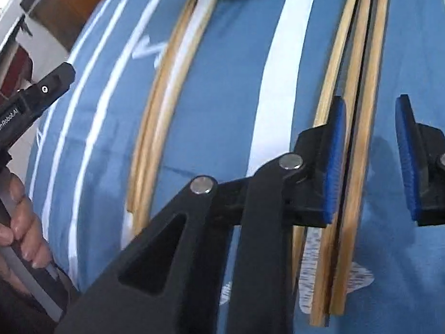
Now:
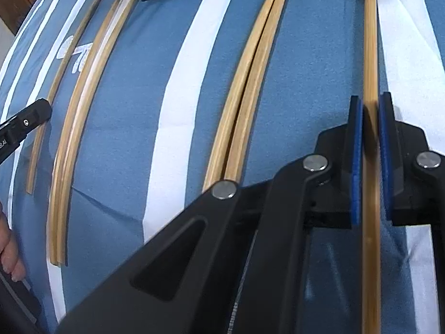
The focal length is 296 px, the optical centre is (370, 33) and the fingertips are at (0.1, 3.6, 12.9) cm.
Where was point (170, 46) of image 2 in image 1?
[262, 36]
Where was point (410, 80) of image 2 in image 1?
out of view
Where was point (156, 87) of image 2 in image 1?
[253, 70]
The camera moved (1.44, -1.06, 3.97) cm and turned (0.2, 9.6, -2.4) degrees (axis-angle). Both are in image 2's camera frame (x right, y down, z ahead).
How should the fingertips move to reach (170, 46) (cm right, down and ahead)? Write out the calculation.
Match in image 1: (262, 36)
Lens distortion: too large to triangulate
Depth ≈ 17.0 cm
Right of the camera ≈ -13.8 cm
Down from the camera ≈ 0.9 cm
Offset = (right, down, depth) - fingertips = (-13.8, 0.9, 17.0) - (0.1, 3.6, 12.9) = (-13.9, -2.7, 4.1) cm
Between the fingers? no
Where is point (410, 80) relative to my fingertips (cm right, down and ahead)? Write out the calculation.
Match in image 1: out of view, so can't triangulate
Depth ≈ 13.9 cm
Right of the camera = (x - centre x) · depth / focal length = (410 - 370) · 13.9 / 296 = 1.9 cm
Down from the camera = (y - centre y) · depth / focal length = (80 - 33) · 13.9 / 296 = 2.2 cm
Offset = (right, down, depth) - fingertips = (1.9, 2.2, 13.9) - (0.1, 3.6, 12.9) = (1.8, -1.4, 1.0) cm
Between the fingers? maybe
